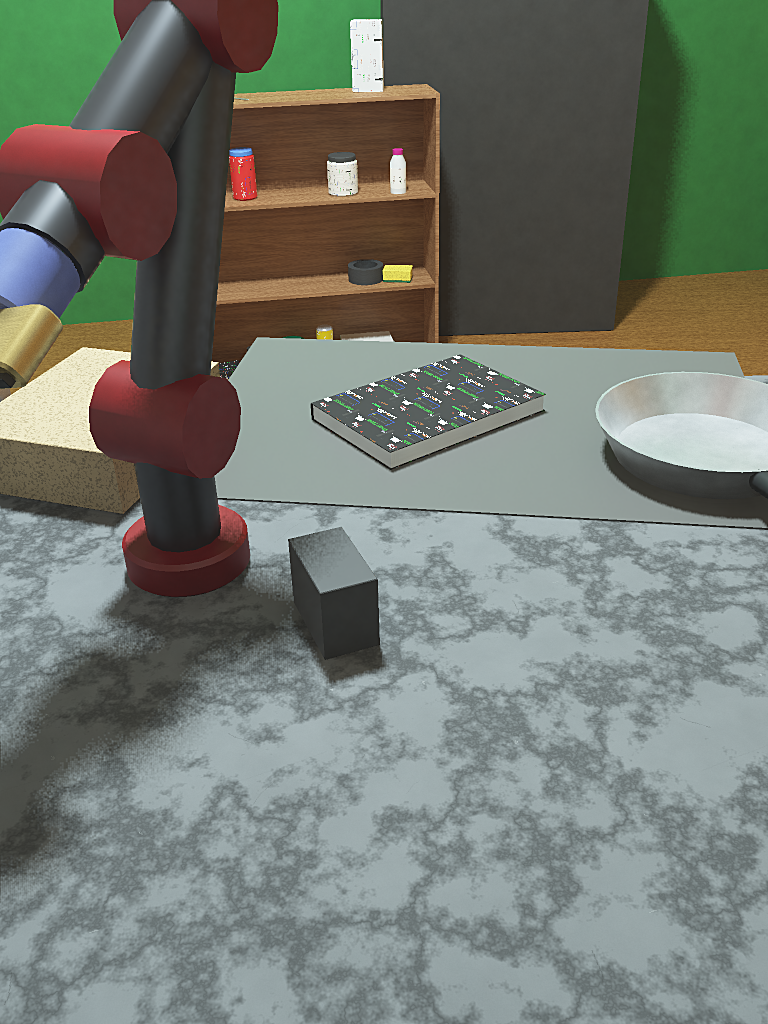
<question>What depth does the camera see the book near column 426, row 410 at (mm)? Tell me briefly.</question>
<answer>1117 mm or so.</answer>
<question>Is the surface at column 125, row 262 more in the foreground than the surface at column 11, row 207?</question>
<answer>No.</answer>
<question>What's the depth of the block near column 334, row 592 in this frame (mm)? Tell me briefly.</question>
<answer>The block near column 334, row 592 sits about 753 mm away.</answer>
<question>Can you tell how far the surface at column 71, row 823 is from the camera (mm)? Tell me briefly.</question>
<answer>That's 649 mm.</answer>
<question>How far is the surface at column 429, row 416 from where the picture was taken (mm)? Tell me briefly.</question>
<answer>The depth is 1104 mm.</answer>
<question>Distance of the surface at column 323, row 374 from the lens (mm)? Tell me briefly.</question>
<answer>About 1266 mm.</answer>
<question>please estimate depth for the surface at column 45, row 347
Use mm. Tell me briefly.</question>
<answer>The depth is 603 mm.</answer>
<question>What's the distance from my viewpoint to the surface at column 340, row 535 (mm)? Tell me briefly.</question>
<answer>818 mm or so.</answer>
